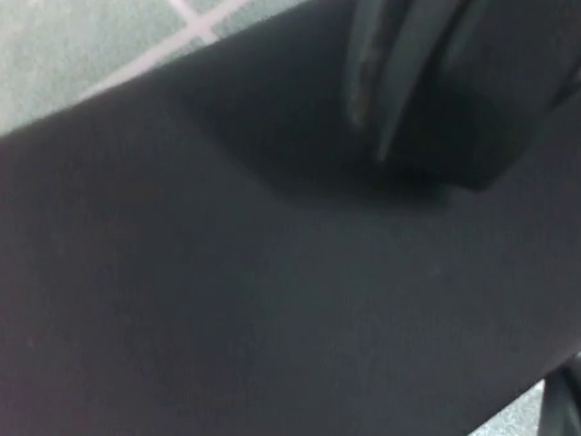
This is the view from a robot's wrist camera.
I need to know if the spot at pixel [99, 40] is closer than 30cm to the camera. Answer yes or no.
yes
Need depth of the spot at pixel [418, 141] from the camera. In cm, please.
around 9.8cm
Quick check: how far is the spot at pixel [99, 40] from the spot at pixel [4, 5], in cm?
around 1.9cm
What's the depth of the spot at pixel [239, 0] in this frame, in cm?
around 16.7cm
The spot at pixel [4, 5] is less than 9cm from camera, true? Answer yes or no.
no
How far back from the lens is the spot at pixel [437, 190], in cm?
around 10.5cm
What's the depth to the spot at pixel [291, 82], in cm?
around 10.7cm
What's the camera depth reading for the spot at pixel [389, 126], in cm?
around 9.7cm
